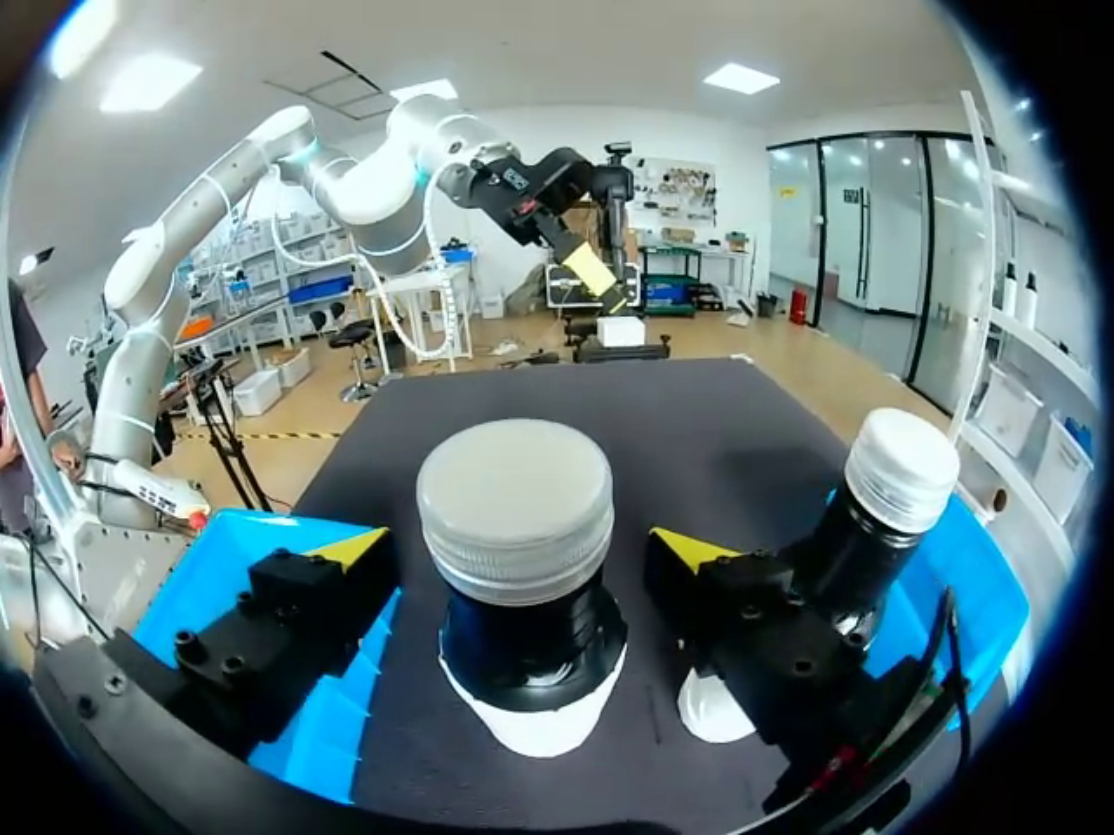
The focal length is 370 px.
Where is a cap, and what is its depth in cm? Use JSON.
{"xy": [516, 512], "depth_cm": 7.0}
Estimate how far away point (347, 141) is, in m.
3.07
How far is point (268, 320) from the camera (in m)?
3.53
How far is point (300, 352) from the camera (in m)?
2.78
